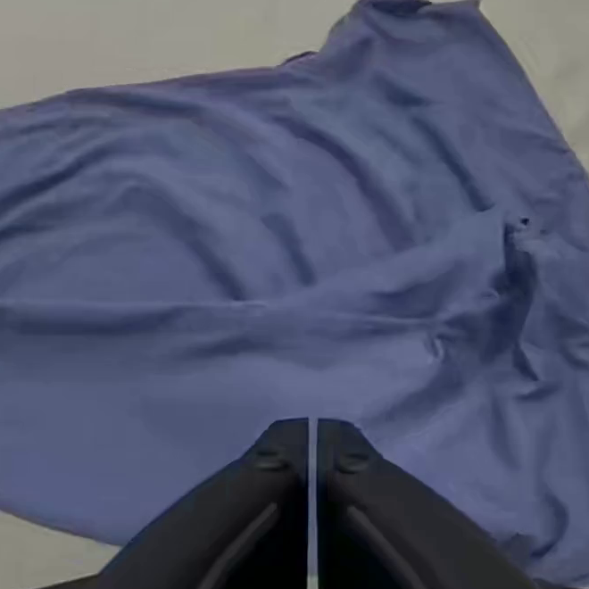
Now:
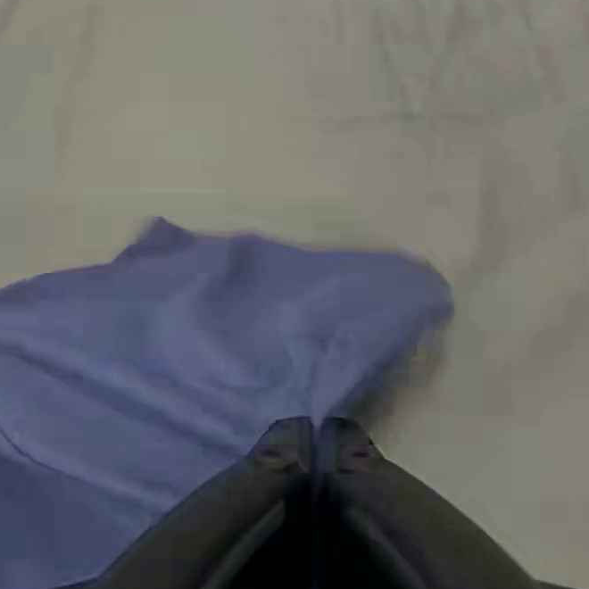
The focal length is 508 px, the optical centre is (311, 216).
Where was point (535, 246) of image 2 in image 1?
out of view
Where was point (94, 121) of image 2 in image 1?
[295, 17]
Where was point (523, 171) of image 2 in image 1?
[581, 39]
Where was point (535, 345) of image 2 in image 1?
out of view
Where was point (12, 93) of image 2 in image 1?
[219, 7]
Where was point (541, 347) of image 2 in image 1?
out of view
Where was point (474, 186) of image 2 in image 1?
[553, 44]
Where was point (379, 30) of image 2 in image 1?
out of view
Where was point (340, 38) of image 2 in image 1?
out of view
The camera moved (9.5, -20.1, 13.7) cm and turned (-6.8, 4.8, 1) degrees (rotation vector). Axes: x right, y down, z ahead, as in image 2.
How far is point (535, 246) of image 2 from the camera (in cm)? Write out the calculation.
In image 1: out of view, so can't triangulate
Depth by eye ~ 26.3 cm
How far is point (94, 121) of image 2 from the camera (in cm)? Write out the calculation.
In image 1: (295, 17)
Lens distortion: too large to triangulate
Depth by eye ~ 34.3 cm
